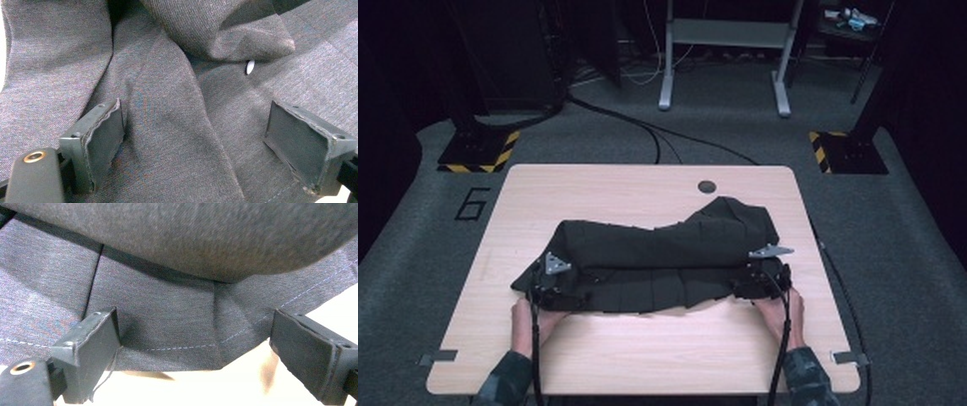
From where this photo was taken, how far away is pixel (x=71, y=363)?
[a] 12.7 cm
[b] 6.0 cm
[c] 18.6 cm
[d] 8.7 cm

b

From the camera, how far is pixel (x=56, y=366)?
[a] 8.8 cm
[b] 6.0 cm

b

